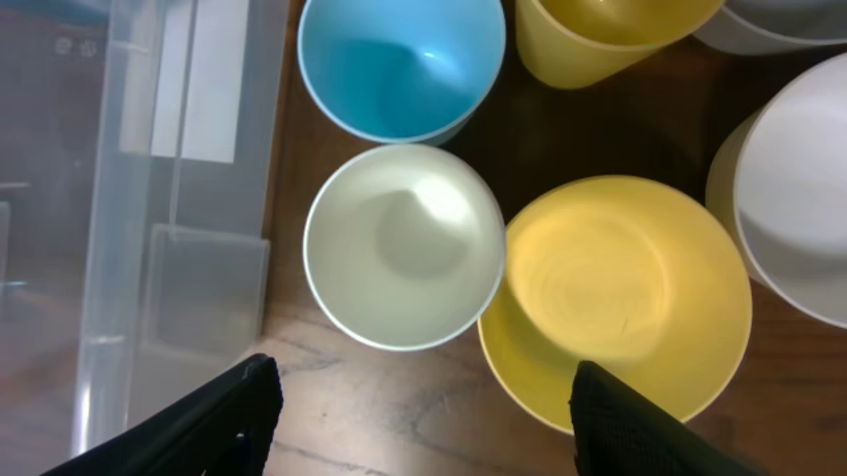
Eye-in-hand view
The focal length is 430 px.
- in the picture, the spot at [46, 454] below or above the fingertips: below
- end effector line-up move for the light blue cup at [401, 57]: left 1.1 cm / up 6.3 cm
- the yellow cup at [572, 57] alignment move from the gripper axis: right 6.1 cm / up 6.5 cm
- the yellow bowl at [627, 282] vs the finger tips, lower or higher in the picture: higher
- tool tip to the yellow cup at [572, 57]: 14.6 cm
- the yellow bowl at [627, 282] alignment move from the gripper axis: right 11.3 cm / down 4.8 cm
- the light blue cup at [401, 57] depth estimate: 23.7 cm
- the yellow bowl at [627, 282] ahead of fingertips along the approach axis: 13.0 cm
